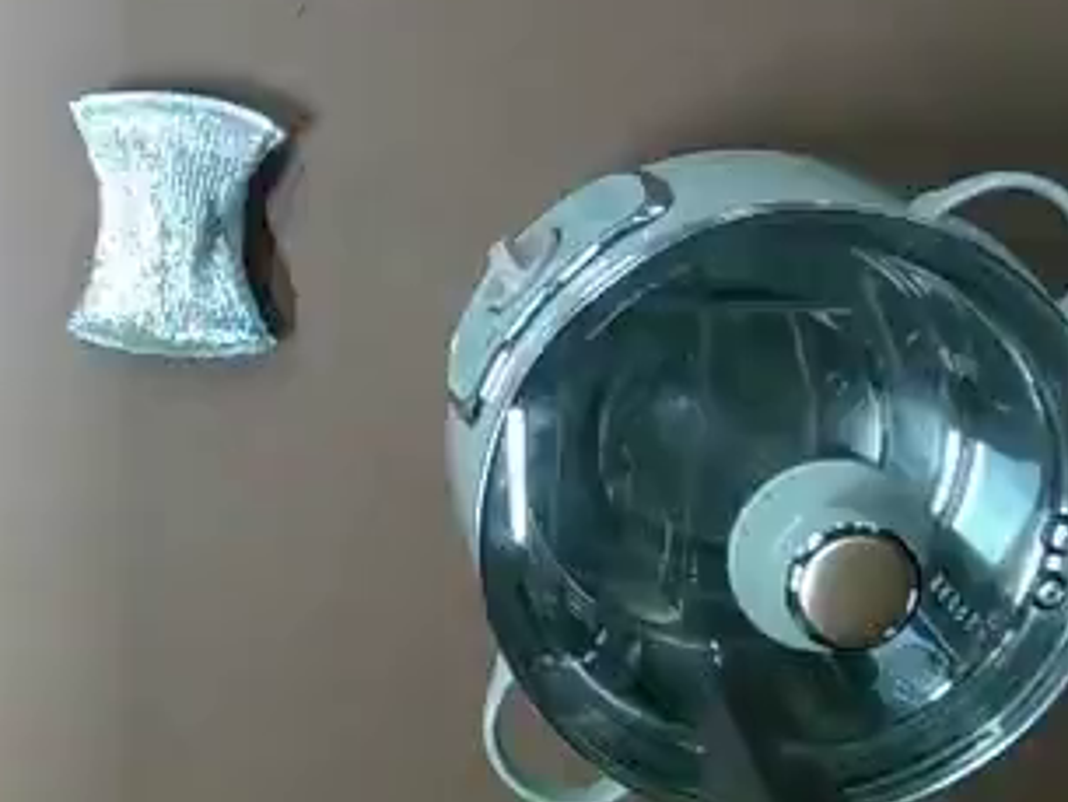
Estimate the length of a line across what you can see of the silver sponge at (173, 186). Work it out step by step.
Physical span: about 11.9 cm
Endpoints: (162, 357), (180, 95)
Apparent span = sqrt((180 - 162)^2 + (357 - 95)^2) = 263 px
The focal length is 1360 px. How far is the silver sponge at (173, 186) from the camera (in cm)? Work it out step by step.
Depth = focal length * physical span / apparent span = 1360 * 11.9 / 263 = 61.5 cm
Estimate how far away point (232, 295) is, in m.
0.610
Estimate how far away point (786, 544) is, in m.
0.452
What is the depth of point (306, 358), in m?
0.627
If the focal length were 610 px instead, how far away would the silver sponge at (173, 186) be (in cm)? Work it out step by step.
Depth = focal length * physical span / apparent span = 610 * 11.9 / 263 = 27.6 cm
